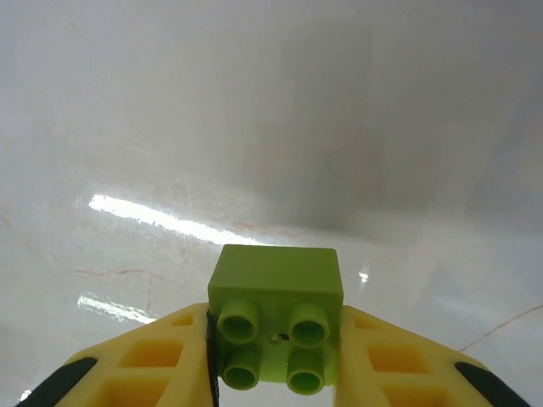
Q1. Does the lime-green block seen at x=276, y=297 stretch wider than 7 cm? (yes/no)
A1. no

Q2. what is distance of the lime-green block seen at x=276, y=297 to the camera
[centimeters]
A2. It's roughly 8 cm from the lens.

